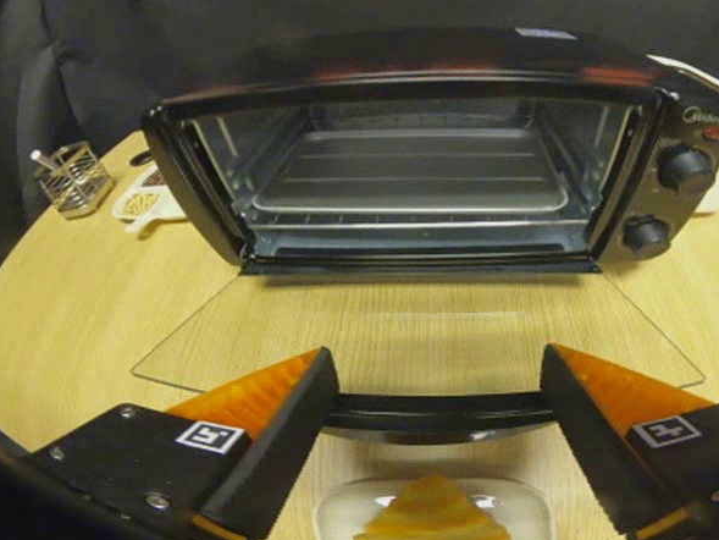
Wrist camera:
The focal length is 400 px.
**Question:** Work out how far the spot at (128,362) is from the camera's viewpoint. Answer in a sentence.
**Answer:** Relative to the camera, the spot at (128,362) sits at a depth of 12.6 in.

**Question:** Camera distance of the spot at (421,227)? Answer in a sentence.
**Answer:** Along the camera's viewing axis, the spot at (421,227) is 12.4 in out.

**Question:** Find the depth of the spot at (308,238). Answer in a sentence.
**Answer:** The estimated depth of the spot at (308,238) from the camera is 13.2 in.

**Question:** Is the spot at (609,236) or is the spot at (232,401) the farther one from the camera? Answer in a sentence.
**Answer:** Between the spot at (609,236) and the spot at (232,401), the greater distance from the camera belongs to the spot at (609,236).

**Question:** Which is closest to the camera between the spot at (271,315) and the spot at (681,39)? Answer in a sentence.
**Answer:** Looking at the spot at (271,315) and the spot at (681,39), the camera sits closer to the spot at (271,315).

